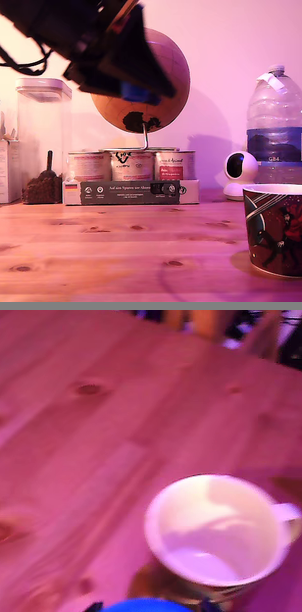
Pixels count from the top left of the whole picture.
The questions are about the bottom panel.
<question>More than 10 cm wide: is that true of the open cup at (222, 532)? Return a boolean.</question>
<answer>False</answer>
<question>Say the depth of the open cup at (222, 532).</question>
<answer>32.3 cm</answer>
